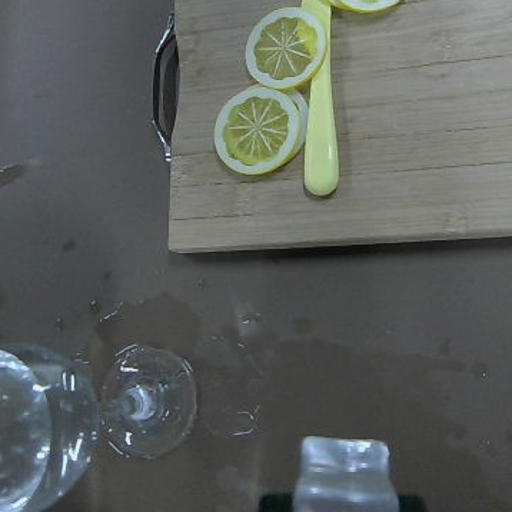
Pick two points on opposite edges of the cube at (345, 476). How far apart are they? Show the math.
True size ≈ 2.1 cm
Opposite edges: (298, 476), (389, 476)
Size in pixels = 389 − 298 = 91 px
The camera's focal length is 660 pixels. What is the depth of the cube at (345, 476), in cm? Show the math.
Depth = focal length × true size ÷ size in pixels = 660 × 2.1 ÷ 91 = 15.2 cm
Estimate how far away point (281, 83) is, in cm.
43.2
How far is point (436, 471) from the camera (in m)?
0.378
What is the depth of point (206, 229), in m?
0.432
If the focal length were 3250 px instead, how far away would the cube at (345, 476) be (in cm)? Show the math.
Depth = focal length × true size ÷ size in pixels = 3250 × 2.1 ÷ 91 = 75.0 cm
